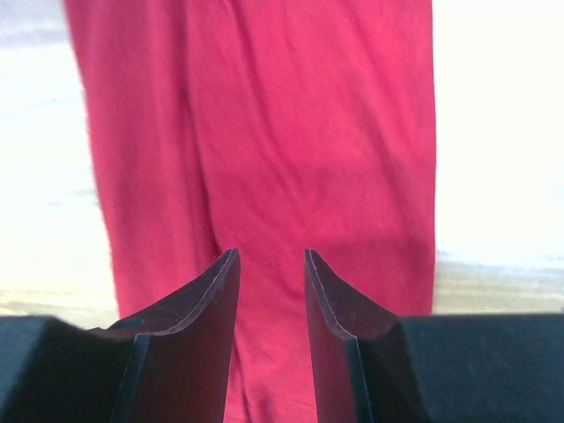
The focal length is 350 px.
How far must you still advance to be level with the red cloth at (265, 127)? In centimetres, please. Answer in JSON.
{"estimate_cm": 9.6}
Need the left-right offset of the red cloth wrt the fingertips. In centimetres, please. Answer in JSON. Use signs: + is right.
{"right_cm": -0.5}
